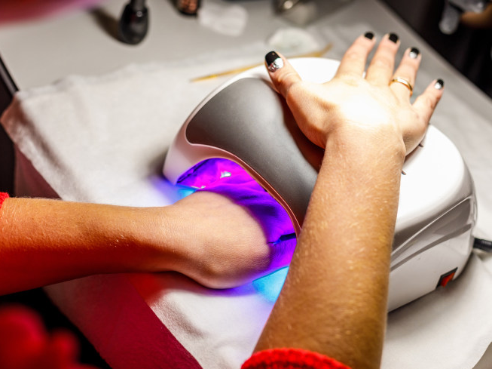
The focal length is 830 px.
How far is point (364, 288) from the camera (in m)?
0.41
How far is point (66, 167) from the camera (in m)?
0.57
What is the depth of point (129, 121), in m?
0.63
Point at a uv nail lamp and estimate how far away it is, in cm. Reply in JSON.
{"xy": [297, 162], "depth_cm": 50.1}
